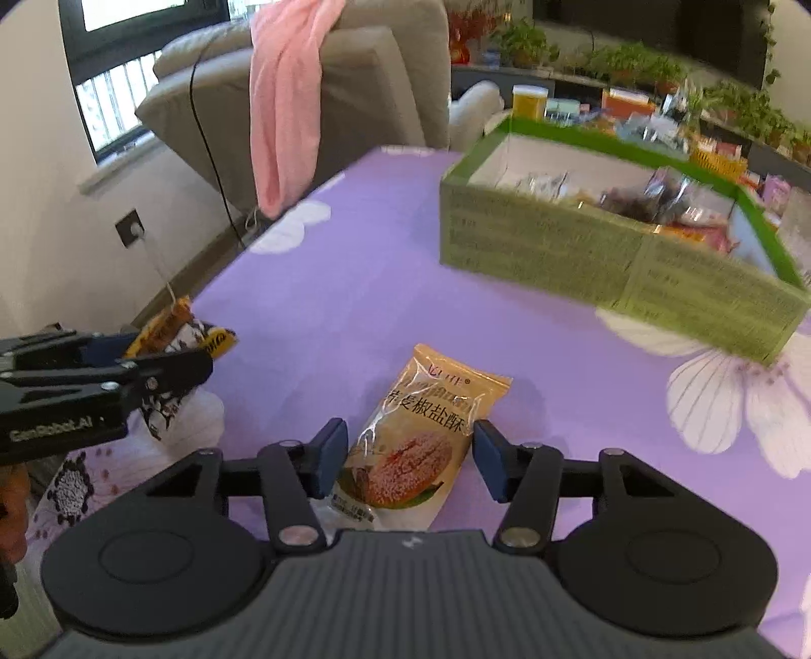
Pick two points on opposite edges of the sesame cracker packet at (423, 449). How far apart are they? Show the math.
Real size: about 3.8 cm
Edge pixels: (370, 419), (459, 470)
Size in the image = sqrt((459 - 370)^2 + (470 - 419)^2) = 103 px
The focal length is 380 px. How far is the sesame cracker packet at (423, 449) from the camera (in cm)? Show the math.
Distance from the camera = focal length * real size / size in the image = 380 * 3.8 / 103 = 14.0 cm
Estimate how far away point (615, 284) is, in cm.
21.9
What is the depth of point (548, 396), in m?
0.195
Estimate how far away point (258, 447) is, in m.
0.182
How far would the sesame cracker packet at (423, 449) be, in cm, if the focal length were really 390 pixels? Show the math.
Distance from the camera = focal length * real size / size in the image = 390 * 3.8 / 103 = 14.4 cm
